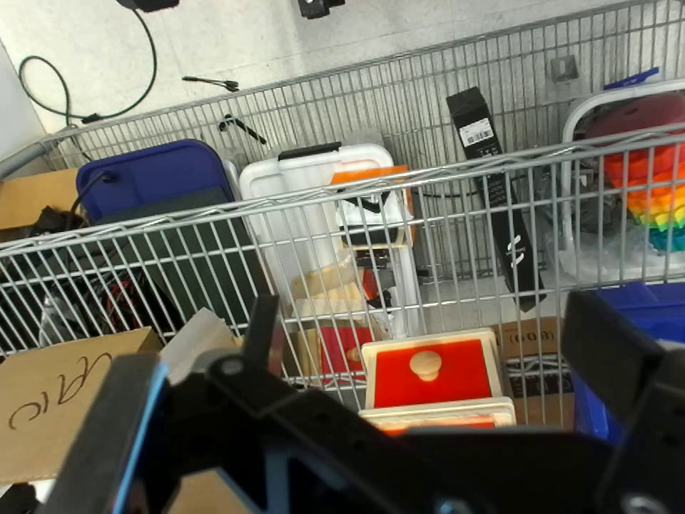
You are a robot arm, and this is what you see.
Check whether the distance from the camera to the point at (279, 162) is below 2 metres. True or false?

true

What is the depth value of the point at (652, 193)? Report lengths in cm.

86.2 centimetres

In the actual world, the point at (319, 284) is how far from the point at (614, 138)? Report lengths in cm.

66.6 centimetres

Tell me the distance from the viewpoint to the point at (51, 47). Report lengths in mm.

1251 millimetres

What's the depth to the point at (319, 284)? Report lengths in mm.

1052 millimetres

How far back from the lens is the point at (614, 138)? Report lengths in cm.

47.4 centimetres

